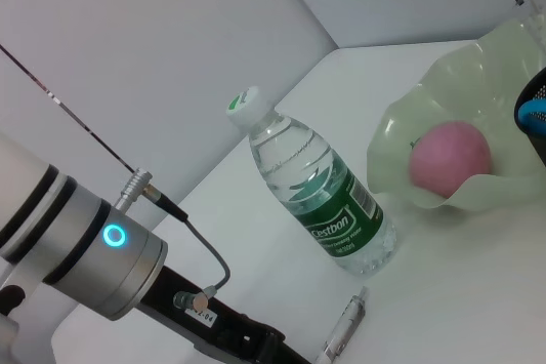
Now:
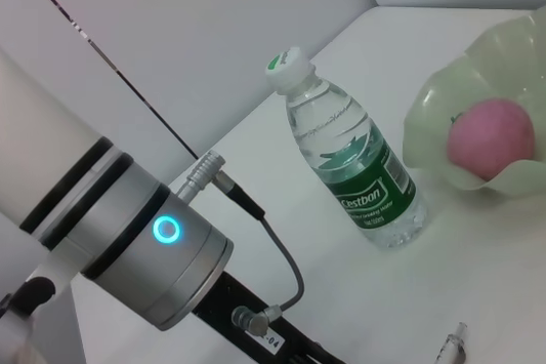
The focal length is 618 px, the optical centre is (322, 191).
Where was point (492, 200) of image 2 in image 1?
[456, 218]
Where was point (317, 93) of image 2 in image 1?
[279, 129]
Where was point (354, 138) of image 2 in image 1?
[318, 169]
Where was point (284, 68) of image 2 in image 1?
[243, 106]
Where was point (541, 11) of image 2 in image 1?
[485, 38]
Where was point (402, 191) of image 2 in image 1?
[369, 216]
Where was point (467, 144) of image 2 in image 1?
[427, 166]
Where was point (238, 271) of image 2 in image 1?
hidden
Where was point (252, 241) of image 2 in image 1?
[230, 283]
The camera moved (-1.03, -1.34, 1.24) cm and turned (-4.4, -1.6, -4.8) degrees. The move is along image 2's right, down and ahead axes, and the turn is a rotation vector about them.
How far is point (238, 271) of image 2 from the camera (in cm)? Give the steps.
In image 1: hidden, so can't triangulate
Depth ~ 62.2 cm
